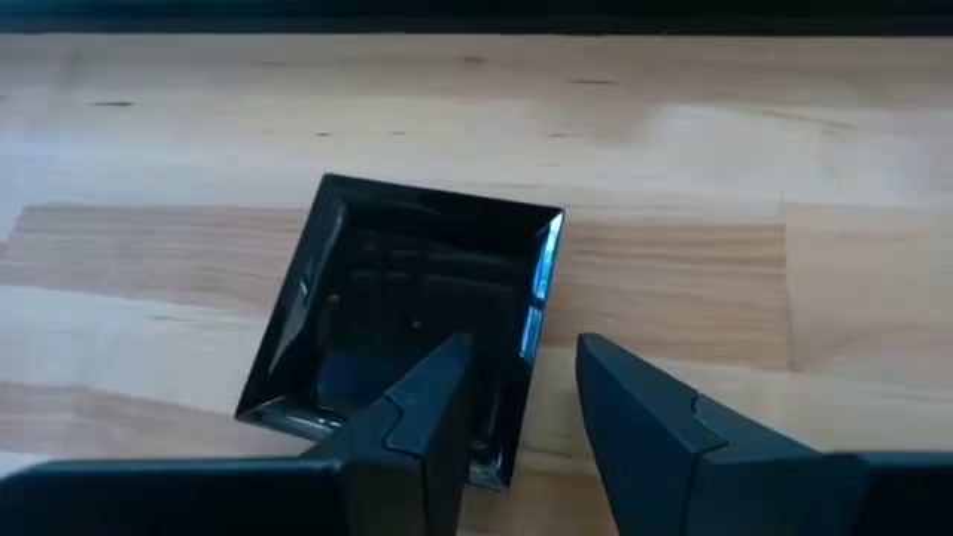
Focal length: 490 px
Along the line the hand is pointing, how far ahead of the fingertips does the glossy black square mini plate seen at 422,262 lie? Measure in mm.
22 mm
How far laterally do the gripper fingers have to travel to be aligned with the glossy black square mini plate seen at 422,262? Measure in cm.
left: 2.7 cm
